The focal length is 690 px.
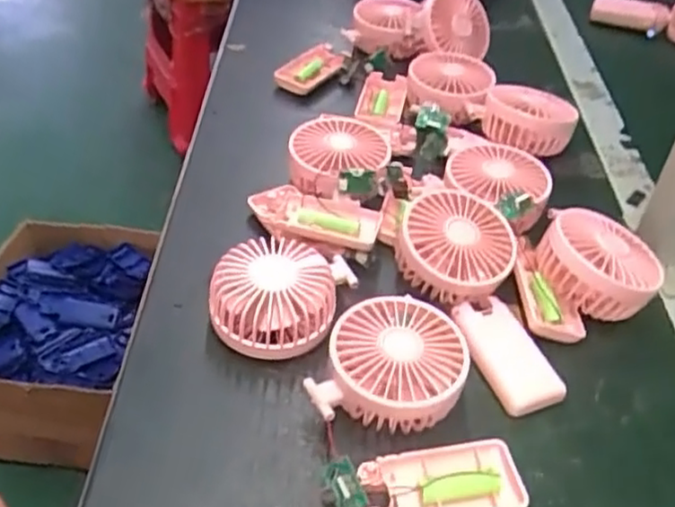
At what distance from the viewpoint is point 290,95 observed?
0.751 m

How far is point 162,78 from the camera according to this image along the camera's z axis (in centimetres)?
180.4

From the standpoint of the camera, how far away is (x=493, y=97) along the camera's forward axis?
0.681m

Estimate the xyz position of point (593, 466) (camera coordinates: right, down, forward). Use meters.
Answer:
(0.162, 0.135, 0.437)

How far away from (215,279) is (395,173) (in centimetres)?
17.5

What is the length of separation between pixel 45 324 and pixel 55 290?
2.77 inches

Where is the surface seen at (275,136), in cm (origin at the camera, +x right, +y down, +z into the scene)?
(-6.5, -12.3, 72.2)

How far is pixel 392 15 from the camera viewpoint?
2.812ft

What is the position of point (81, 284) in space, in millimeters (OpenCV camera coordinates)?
(-431, 52, 1157)

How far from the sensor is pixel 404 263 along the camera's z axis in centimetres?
51.3

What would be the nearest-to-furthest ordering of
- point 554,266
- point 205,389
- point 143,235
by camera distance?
point 205,389, point 554,266, point 143,235

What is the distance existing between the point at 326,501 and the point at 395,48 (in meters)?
0.570

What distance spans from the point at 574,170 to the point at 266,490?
0.447 metres

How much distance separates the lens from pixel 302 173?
1.887ft

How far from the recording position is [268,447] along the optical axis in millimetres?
425

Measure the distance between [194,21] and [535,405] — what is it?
137.9 centimetres

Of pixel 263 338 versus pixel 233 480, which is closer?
pixel 233 480

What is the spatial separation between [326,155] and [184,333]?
202mm

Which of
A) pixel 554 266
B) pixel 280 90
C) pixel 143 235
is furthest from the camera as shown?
pixel 143 235

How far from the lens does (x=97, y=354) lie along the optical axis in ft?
3.603

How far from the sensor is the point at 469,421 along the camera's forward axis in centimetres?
45.6

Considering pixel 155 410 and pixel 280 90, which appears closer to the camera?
pixel 155 410
